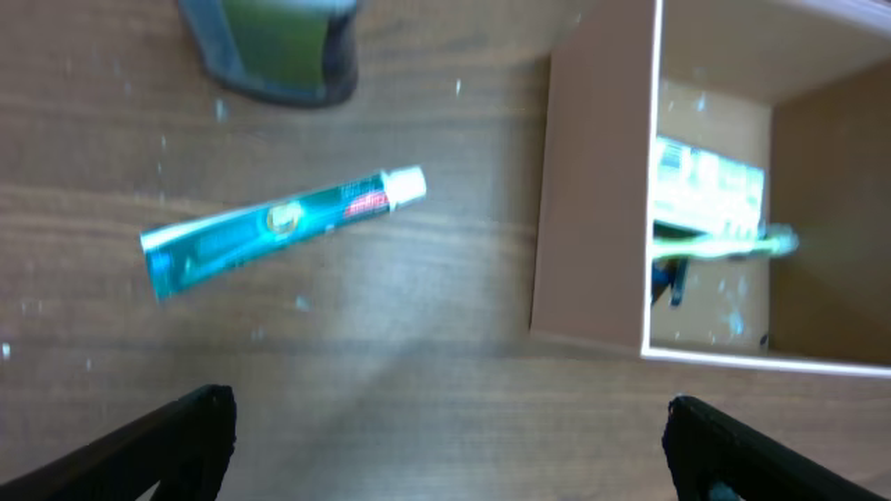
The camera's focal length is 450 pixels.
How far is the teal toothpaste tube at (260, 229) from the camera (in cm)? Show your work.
Actual size: about 14.7 cm
Edges: (148, 267), (424, 175)
Size in the image = sqrt((424 - 148)^2 + (267 - 175)^2) = 291 px
Distance from the camera = focal length * actual size / size in the image = 450 * 14.7 / 291 = 22.7 cm
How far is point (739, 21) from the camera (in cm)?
24.7
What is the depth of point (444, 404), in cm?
26.0
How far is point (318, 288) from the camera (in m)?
0.248
